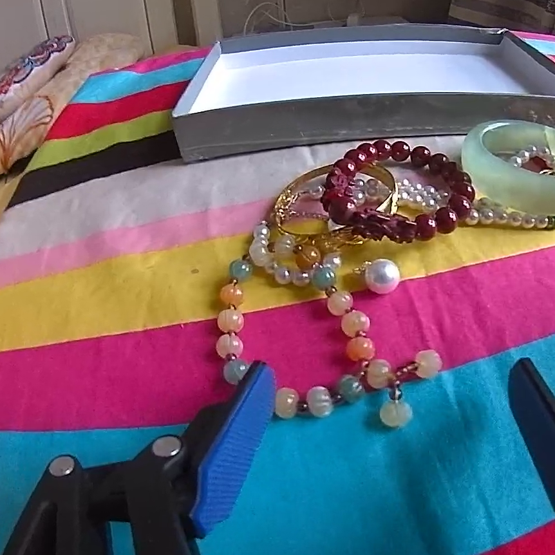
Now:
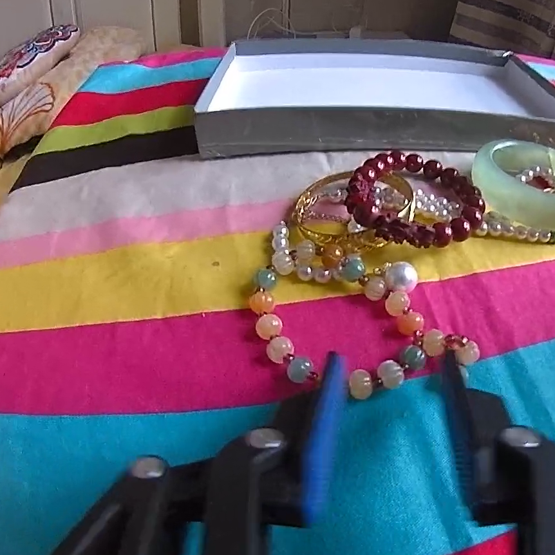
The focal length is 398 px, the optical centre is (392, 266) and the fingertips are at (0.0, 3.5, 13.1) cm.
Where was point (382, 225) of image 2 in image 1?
[358, 222]
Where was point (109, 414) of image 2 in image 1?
[94, 429]
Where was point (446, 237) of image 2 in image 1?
[430, 230]
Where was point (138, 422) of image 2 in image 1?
[121, 436]
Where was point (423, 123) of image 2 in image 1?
[411, 109]
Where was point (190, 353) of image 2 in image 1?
[170, 365]
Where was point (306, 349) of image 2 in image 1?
[282, 356]
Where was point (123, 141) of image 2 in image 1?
[112, 150]
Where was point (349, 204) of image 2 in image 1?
[324, 201]
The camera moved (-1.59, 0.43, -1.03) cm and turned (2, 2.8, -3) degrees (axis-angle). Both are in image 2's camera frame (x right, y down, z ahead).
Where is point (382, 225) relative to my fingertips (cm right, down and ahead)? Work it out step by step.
Match in image 1: (358, 222)
Lens distortion: small
Without the rotation = (358, 222) rotated by (-2, -2.8, 3) degrees = (340, 234)
Shift in x = 340 - 382 = -42 px
Pixels from centre = 340 - 392 = -52 px
Depth = (focal length × move right - pixels from centre × move ahead) / shift = (398 × (-1.59) - (-52) × (-1.03)) / (-42) = (-632.82 - 53.56) / (-42) = -686.38 / (-42) = 16.3 cm
Right of the camera = (x - centre x) × depth / focal length = (382 - 392) × 16.3 / 398 = -0.4 cm
Down from the camera = (y - centre y) × depth / focal length = (225 - 266) × 16.3 / 398 = -1.7 cm
From the fingertips = (right, down, depth) - fingertips = (-0.4, -1.7, 16.3) - (0.0, 3.5, 13.1) = (-0.4, -5.2, 3.2) cm
Between the fingers? no
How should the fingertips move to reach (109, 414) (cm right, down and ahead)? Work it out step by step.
Match in image 1: (94, 429)
Lens distortion: too large to triangulate
Depth ≈ 11.2 cm
Right of the camera ≈ -10.5 cm
Down from the camera ≈ 5.5 cm
From the fingertips = (right, down, depth) - fingertips = (-10.5, 5.5, 11.2) - (0.0, 3.5, 13.1) = (-10.5, 2.0, -1.9) cm
Between the fingers? no
